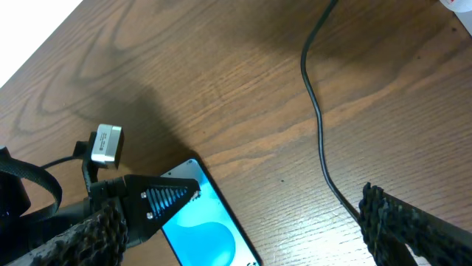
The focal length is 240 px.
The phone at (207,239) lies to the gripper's left.
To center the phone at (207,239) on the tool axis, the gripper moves 3.4 cm to the left and 17.4 cm down.
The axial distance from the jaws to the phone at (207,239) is 14.4 cm.
